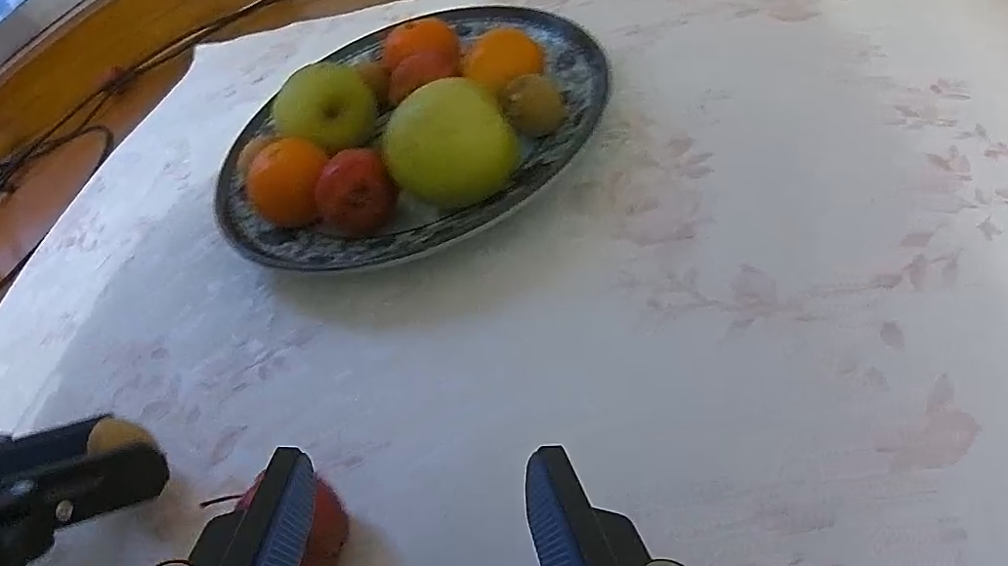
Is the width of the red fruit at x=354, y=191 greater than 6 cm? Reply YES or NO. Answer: NO
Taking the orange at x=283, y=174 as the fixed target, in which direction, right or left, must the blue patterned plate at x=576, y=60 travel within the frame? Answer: Left
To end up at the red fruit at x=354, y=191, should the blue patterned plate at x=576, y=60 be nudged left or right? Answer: Left
